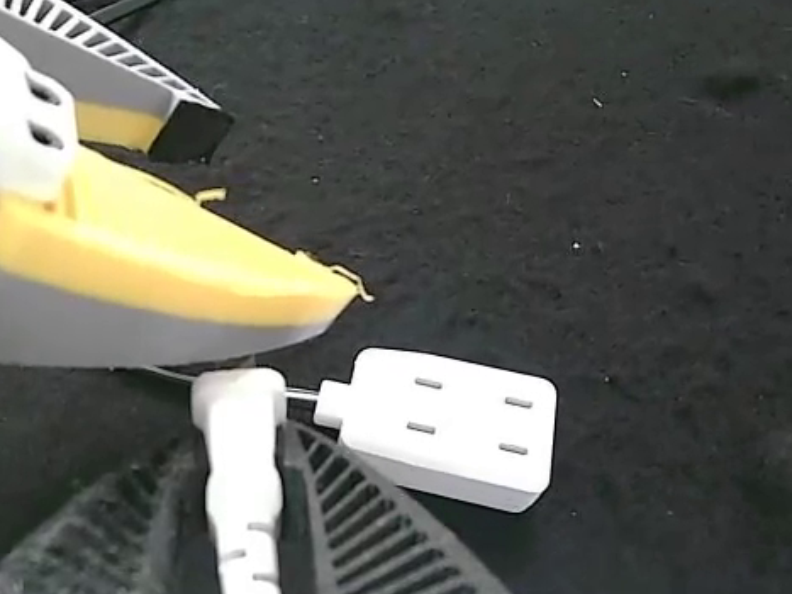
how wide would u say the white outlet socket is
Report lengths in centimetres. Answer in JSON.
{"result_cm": 3.2}

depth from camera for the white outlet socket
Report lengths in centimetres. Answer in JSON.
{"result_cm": 18.0}

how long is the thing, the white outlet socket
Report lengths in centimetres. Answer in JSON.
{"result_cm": 5.7}

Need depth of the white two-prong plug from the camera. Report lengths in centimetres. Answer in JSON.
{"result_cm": 11.0}

